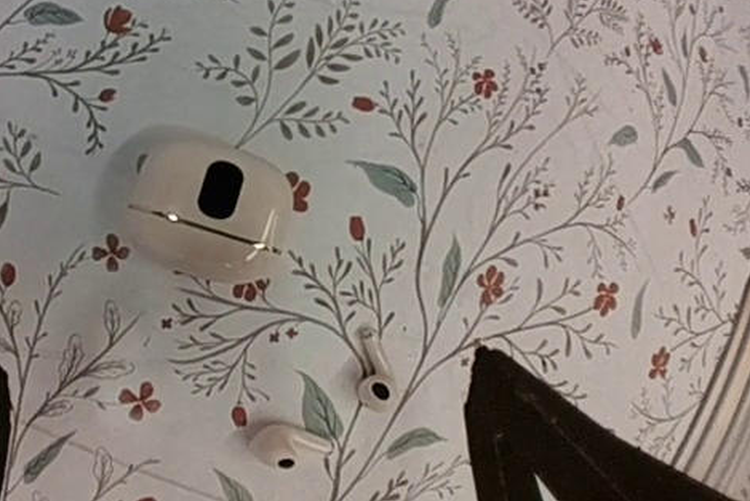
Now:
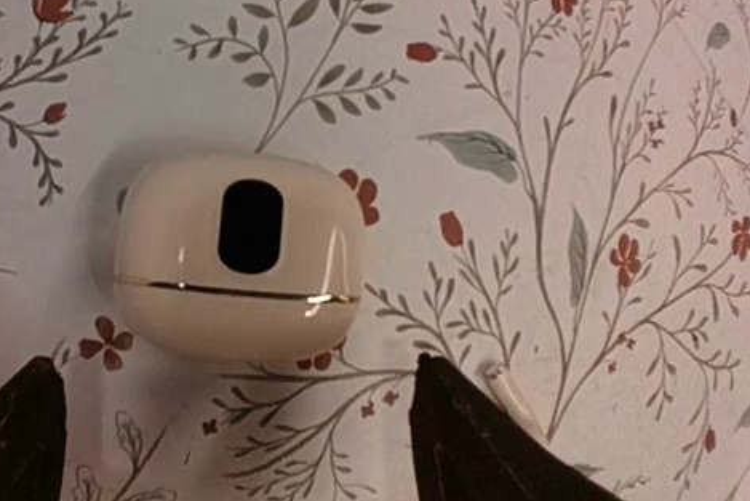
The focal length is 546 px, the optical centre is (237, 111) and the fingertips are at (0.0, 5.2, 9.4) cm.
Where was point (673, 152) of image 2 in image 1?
[552, 216]
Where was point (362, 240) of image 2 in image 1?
[291, 220]
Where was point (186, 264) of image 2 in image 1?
[175, 204]
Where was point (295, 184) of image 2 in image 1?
[254, 172]
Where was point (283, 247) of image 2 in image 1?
[238, 207]
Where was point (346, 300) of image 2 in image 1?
[270, 249]
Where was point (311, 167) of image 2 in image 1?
[268, 164]
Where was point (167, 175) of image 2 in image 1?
[175, 148]
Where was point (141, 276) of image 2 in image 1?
[146, 206]
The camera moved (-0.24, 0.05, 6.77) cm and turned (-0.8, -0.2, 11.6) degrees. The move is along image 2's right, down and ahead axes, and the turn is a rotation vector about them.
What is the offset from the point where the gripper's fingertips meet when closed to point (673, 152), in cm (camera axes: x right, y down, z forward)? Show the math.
Match in image 1: (552, 216)
Lens distortion: too large to triangulate
Estimated depth ≈ 14.8 cm
Right of the camera ≈ 15.2 cm
Down from the camera ≈ 1.4 cm
From the fingertips = (right, down, depth) − fingertips = (15.2, 1.4, 14.8) − (0.0, 5.2, 9.4) = (15.2, -3.8, 5.4) cm
Between the fingers? no
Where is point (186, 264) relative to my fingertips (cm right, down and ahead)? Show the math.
Match in image 1: (175, 204)
Lens distortion: small
Corrected for the turn = (175, 204) rotated by (0.8, 0.2, -11.6) degrees = (196, 207)
Disparity in y = 207 − 264 = -57 px
Pixels from centre = 207 − 111 = 96 px
Depth = (focal length × move down − pixels from centre × move ahead) / disparity = (546 × 0.05 − 96 × 6.77) / (-57) = (27.3 − 649.92) / (-57) = -622.62 / (-57) = 10.9 cm
Right of the camera = (x − centre x) × depth / focal length = (186 − 237) × 10.9 / 546 = -1.0 cm
Down from the camera = (y − centre y) × depth / focal length = (264 − 111) × 10.9 / 546 = 3.1 cm
From the fingertips = (right, down, depth) − fingertips = (-1.0, 3.1, 10.9) − (0.0, 5.2, 9.4) = (-1.0, -2.1, 1.5) cm
Between the fingers? no
